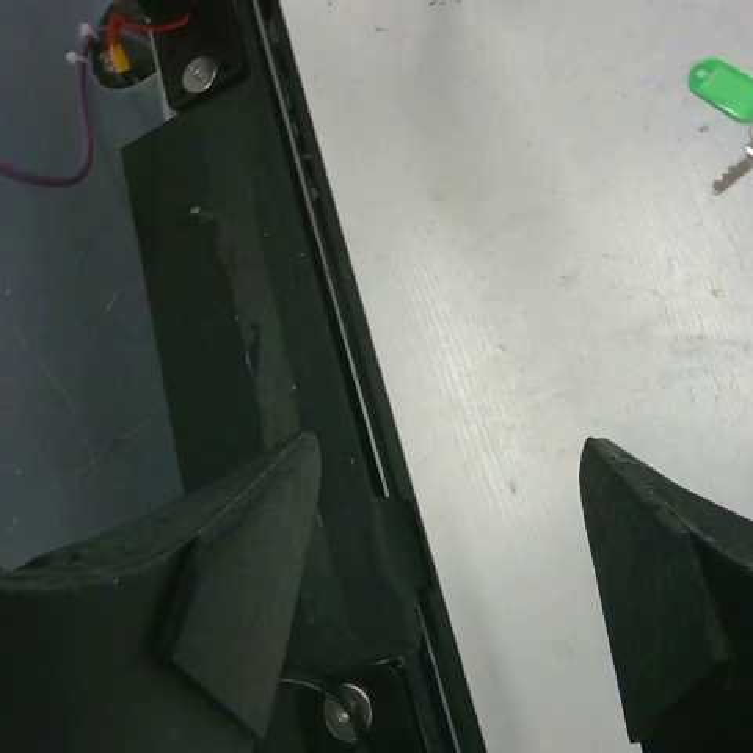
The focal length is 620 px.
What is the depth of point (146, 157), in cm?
46.8
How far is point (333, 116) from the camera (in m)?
0.421
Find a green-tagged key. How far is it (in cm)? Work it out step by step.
Position in the image: (734, 93)
Edge pixels: (718, 109), (740, 71)
Span in pixels = sqrt((740 - 718)^2 + (109 - 71)^2) = 44 px
Actual span ≈ 2.4 cm
Distance from the camera = focal length * actual span / span in pixels = 620 * 2.4 / 44 = 33.8 cm
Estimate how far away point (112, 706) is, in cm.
6.4
